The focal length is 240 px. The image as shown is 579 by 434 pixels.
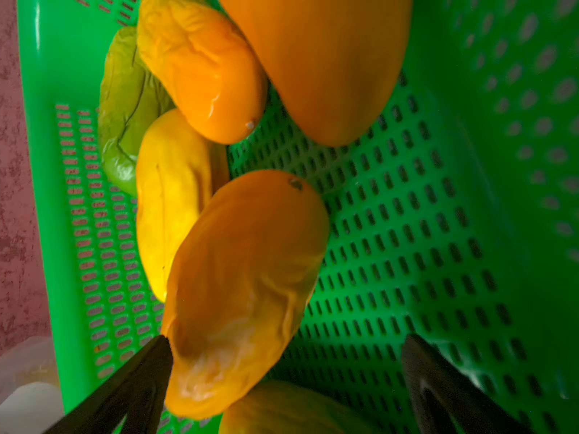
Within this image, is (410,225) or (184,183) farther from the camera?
(184,183)

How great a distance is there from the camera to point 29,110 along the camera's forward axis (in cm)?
17.4

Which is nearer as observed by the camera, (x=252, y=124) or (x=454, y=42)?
(x=454, y=42)

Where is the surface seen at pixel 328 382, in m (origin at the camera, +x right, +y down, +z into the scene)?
(0.022, 0.086, 0.139)

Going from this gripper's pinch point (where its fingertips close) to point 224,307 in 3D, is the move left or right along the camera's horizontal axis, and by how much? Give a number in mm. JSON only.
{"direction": "left", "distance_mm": 23}

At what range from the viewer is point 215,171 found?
0.508 feet

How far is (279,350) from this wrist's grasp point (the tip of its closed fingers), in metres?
0.006

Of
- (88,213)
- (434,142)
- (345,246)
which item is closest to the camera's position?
(434,142)

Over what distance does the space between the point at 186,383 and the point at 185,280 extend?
35mm

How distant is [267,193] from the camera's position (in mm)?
99

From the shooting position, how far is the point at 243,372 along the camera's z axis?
3.72 inches

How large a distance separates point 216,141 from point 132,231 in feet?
0.340

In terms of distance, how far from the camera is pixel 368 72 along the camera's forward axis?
0.081 metres

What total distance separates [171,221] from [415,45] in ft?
0.478

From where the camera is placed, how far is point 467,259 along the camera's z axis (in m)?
0.095

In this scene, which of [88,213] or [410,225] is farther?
[88,213]

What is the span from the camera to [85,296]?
15.9cm

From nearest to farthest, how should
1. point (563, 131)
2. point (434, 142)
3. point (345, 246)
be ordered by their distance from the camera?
point (563, 131) → point (434, 142) → point (345, 246)

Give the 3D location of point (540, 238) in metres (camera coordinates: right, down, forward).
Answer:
(0.080, 0.006, 0.079)

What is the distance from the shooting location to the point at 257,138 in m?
0.158

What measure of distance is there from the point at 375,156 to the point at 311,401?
11.8 cm

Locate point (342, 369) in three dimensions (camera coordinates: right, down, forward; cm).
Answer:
(2.8, 7.6, 13.3)

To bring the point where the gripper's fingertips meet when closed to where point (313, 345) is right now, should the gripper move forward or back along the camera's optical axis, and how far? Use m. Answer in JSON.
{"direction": "forward", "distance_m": 0.048}

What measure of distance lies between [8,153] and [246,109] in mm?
370

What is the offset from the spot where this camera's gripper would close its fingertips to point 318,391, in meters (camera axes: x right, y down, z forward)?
(0.018, 0.046, 0.048)

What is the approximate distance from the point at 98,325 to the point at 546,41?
24.5 cm

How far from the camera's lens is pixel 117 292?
0.170 m
